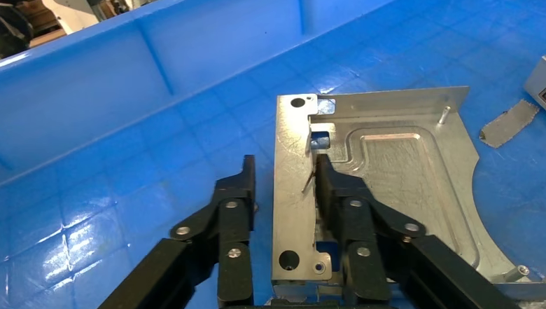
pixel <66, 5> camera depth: 54.2 inches
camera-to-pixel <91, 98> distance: 8.2 inches
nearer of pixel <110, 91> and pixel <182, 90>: pixel <110, 91>
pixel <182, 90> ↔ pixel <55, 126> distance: 3.7 inches
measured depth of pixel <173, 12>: 7.9 inches
